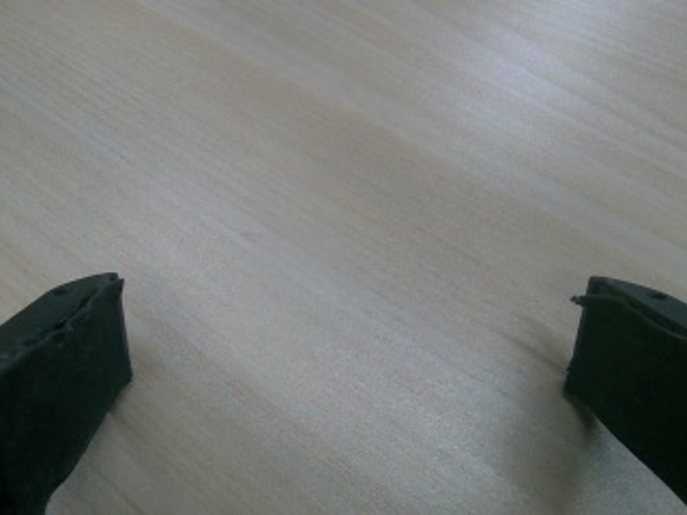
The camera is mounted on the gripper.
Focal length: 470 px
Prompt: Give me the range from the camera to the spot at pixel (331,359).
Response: About 10.1 cm.

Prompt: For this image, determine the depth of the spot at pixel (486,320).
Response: Somewhere near 10.9 cm.

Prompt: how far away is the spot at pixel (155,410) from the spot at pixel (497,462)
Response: Around 6.9 cm, point to point.

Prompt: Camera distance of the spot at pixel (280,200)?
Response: The spot at pixel (280,200) sits about 11.9 cm away.

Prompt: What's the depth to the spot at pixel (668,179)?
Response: The camera is 13.3 cm from the spot at pixel (668,179).

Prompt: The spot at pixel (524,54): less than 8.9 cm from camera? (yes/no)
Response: No

